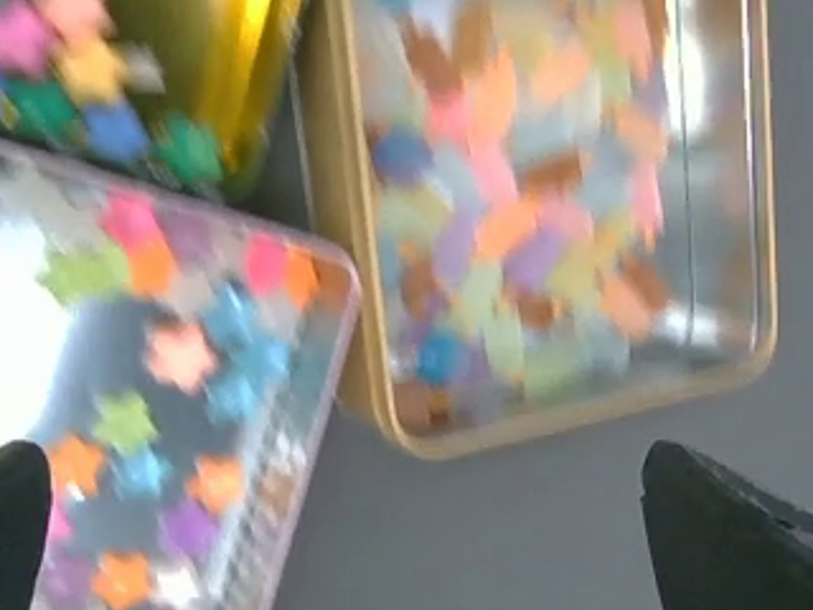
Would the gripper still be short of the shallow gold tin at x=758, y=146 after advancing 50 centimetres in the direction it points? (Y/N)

N.

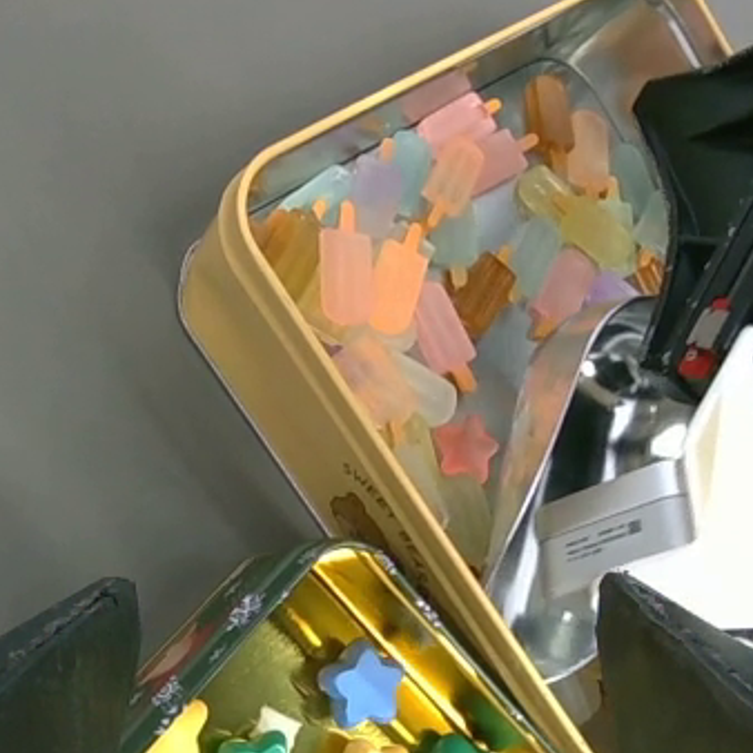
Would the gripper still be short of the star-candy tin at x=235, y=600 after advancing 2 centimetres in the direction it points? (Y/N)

Y.

